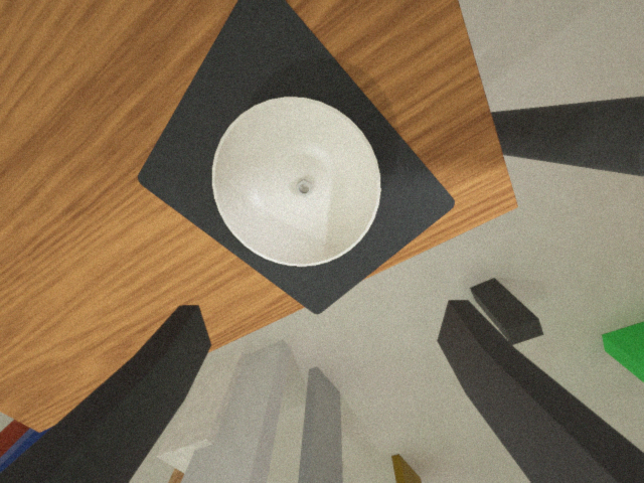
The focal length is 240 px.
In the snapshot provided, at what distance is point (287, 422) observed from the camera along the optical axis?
2214 millimetres

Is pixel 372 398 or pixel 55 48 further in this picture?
pixel 372 398

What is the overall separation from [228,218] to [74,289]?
0.354 meters

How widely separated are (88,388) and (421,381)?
2059 mm

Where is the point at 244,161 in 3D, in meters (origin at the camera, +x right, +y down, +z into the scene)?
(-0.092, -0.095, 0.281)

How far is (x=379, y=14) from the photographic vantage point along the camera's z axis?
23.8 cm

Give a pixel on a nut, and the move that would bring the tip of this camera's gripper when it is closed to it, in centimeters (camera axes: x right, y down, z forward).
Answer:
[300, 191], offset (-2.8, -9.6, 21.3)

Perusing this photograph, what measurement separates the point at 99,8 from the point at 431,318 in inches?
72.71

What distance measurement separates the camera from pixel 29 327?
45.0 cm

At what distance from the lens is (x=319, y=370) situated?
73.40 inches

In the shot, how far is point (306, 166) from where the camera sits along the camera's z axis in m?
0.299

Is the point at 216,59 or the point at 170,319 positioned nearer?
the point at 170,319

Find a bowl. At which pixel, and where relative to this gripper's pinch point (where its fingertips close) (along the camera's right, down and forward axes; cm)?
(273,174), offset (-6.3, -11.8, 21.3)

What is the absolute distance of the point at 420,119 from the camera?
0.906ft

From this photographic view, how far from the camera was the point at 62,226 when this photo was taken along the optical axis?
355mm

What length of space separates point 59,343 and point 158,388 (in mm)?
637

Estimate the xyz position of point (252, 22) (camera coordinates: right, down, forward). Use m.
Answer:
(-0.072, -0.225, 0.243)

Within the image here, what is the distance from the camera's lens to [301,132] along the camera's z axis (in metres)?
0.274

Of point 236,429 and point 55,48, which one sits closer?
point 55,48
